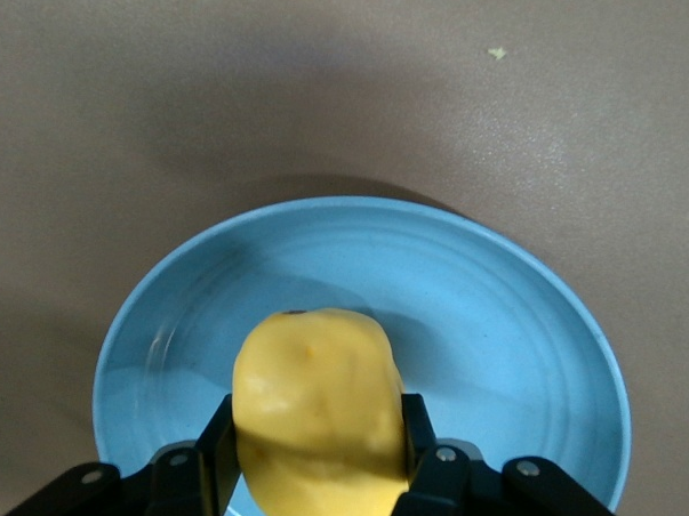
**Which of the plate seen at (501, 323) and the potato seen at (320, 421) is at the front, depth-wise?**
the potato

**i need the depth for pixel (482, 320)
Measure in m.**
It's roughly 0.155 m from the lens.

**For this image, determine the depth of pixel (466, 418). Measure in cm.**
The camera is 16.8 cm from pixel (466, 418).

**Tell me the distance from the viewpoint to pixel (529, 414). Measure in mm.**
I'd estimate 162 mm.

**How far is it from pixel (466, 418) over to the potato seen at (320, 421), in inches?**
They're about 2.8 in apart.

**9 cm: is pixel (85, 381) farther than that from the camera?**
Yes.

